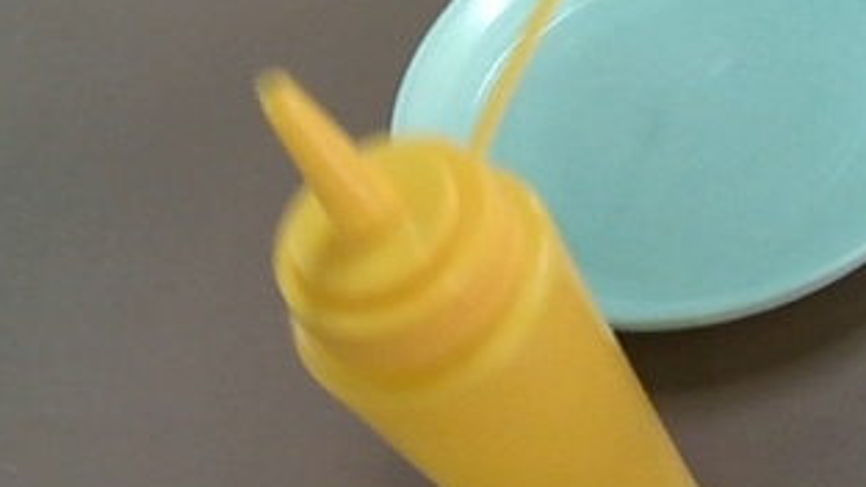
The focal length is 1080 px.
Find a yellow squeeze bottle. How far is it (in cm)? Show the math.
Location: (449, 322)
Opposite edges: (384, 436), (560, 241)
Apparent size = √((560 - 384)² + (436 - 241)²) = 263 px
Actual size ≈ 4.3 cm
Distance from the camera = focal length × actual size / apparent size = 1080 × 4.3 / 263 = 17.7 cm
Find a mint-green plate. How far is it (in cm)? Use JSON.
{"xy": [737, 120], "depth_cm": 34.6}
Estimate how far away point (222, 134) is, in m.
0.439
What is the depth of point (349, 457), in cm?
32.8
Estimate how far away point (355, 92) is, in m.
0.427
